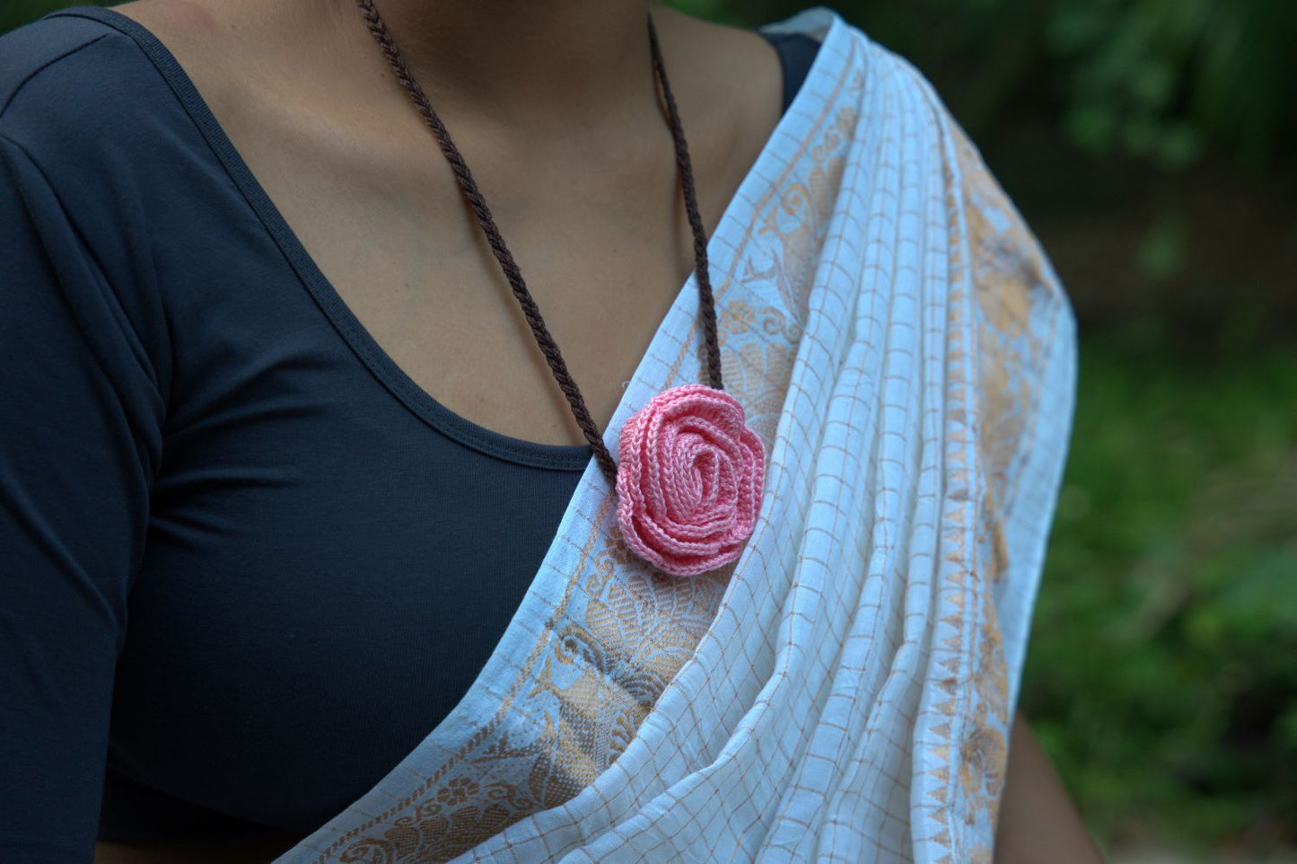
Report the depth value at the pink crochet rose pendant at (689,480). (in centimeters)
73.3cm
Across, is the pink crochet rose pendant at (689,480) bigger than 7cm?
no
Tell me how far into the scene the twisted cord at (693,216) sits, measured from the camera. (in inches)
31.5in
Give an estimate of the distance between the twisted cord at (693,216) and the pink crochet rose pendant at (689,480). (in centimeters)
12.0cm
